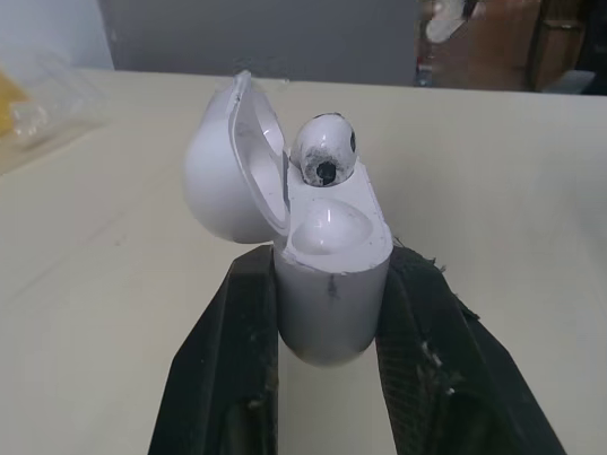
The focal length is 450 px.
point-to-point distance the point at (54, 101)–the lid located at (225, 163) (inches): 20
camera depth of the lid located at (225, 163) (inches): 3
more distant of the point at (360, 237) / the point at (133, 239): point at (133, 239)
the point at (54, 101) z distance from camera (inches): 19
the point at (51, 146) camera range (inches): 17
the point at (71, 238) depth (inches): 12
the point at (275, 329) observed depth (inches): 3
the point at (161, 432) distance from lens (inches): 2
